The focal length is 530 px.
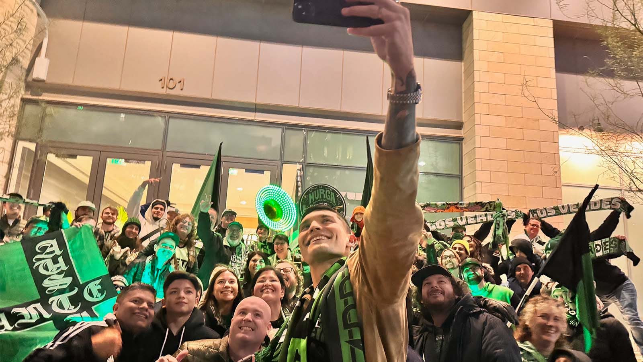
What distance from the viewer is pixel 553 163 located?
1199 cm

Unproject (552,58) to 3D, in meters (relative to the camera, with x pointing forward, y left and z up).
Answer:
(12.51, -5.50, 2.90)

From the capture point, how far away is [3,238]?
645cm

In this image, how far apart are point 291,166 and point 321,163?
68 cm

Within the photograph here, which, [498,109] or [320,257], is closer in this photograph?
[320,257]

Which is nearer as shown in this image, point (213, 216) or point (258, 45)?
point (213, 216)

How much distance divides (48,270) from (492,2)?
38.4ft

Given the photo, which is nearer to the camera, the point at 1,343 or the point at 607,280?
the point at 1,343

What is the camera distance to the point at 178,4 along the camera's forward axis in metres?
12.0

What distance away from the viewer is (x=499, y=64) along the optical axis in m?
12.4

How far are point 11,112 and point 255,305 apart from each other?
372 inches

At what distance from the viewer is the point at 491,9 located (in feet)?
41.4

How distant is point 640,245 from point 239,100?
955 centimetres

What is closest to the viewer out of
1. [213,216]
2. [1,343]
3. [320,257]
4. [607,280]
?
[320,257]

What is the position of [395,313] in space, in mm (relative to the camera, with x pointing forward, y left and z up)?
(1423, -201, -360)

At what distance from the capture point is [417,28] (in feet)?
42.1

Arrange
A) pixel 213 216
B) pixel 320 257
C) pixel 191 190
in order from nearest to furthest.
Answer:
pixel 320 257
pixel 213 216
pixel 191 190

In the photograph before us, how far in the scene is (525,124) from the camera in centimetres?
1216

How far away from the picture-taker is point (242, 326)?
3074 mm

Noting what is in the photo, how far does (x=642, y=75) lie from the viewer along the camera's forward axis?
5.80 m

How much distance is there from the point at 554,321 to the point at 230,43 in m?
9.86

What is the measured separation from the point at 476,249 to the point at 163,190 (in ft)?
23.5

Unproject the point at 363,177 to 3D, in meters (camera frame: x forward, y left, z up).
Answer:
(11.90, -0.94, 0.09)
